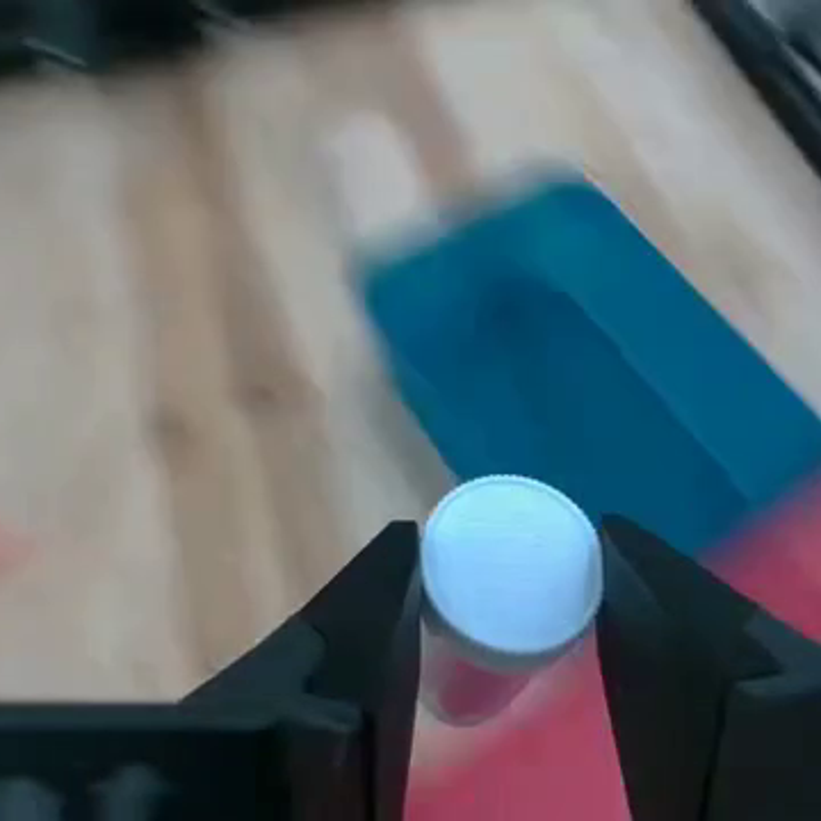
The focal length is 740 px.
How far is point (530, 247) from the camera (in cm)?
38.7
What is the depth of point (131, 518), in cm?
35.1
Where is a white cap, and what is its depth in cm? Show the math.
Position in the image: (509, 539)
Edges: (511, 477), (511, 655)
Size in pixels = 655 - 477 = 178 px
Physical size ≈ 2.5 cm
Depth = focal length × physical size / size in pixels = 740 × 2.5 / 178 = 10.4 cm
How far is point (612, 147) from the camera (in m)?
0.467
